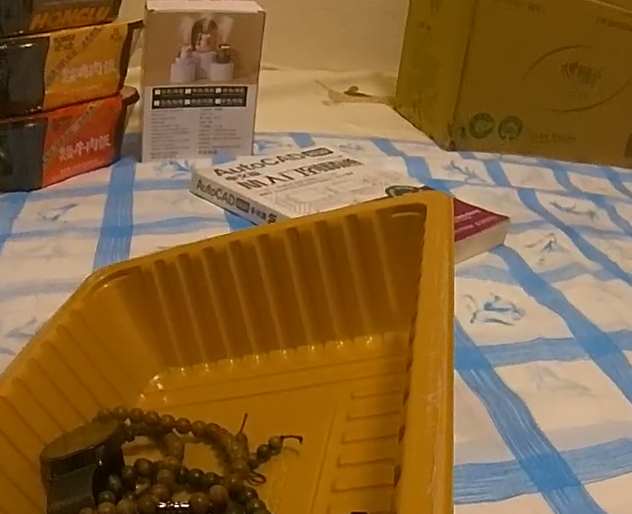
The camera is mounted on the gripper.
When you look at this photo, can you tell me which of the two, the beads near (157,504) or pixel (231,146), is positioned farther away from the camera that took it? It's pixel (231,146).
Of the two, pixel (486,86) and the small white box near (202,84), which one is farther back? Pixel (486,86) is further away.
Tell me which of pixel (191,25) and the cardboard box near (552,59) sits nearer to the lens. Pixel (191,25) is in front.
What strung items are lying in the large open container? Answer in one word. Beads
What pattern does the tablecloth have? It has blue crisscrossing stripes on a white background.
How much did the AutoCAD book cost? Can't tell from the photo.
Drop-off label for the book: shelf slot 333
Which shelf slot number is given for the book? Shelf slot 333
